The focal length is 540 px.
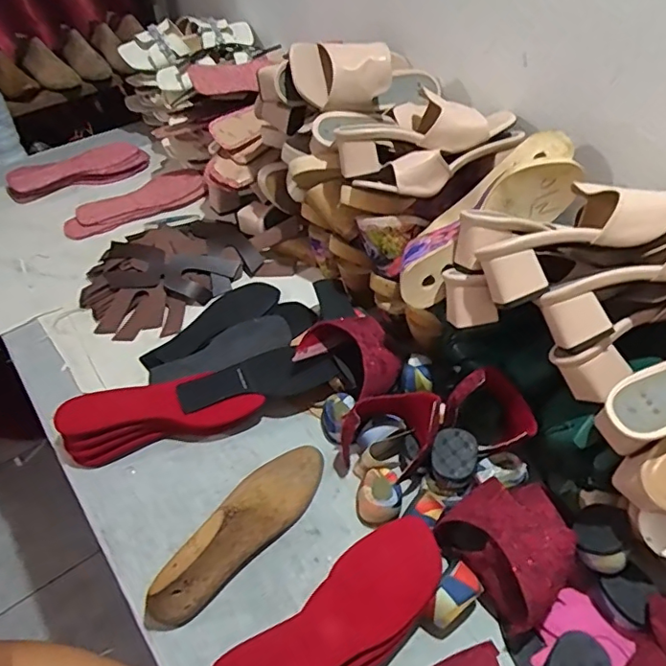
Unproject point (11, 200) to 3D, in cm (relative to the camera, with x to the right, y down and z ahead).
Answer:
(-64.9, -26.8, 109.2)

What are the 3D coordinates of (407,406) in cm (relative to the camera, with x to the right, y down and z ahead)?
(8.9, 8.7, 63.5)

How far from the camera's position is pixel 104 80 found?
1387 mm

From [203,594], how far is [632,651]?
0.42 meters

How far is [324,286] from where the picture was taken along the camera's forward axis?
80.4cm

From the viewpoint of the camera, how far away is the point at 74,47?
1398 millimetres

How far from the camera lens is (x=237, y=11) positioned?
3.847 ft

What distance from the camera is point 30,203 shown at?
43.36 inches

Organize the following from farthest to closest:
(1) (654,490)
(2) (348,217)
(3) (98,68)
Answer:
(3) (98,68) → (2) (348,217) → (1) (654,490)

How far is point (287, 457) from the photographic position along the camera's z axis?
2.167 feet

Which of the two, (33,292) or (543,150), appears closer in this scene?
(543,150)

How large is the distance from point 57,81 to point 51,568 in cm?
121.2

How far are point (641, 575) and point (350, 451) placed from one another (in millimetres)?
334

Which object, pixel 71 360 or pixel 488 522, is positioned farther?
pixel 71 360

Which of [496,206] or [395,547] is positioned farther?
[496,206]

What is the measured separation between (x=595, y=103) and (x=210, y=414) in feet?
1.98

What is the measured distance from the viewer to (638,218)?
48.8 cm

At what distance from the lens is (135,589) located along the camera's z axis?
0.58 m

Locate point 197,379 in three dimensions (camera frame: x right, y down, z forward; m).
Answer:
(-0.179, 0.062, 0.715)

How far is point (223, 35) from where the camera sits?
1.16 meters

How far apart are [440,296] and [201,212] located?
0.59 m

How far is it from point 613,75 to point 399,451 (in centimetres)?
50.6

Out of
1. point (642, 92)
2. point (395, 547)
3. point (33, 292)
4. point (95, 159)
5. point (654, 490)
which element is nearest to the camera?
point (654, 490)
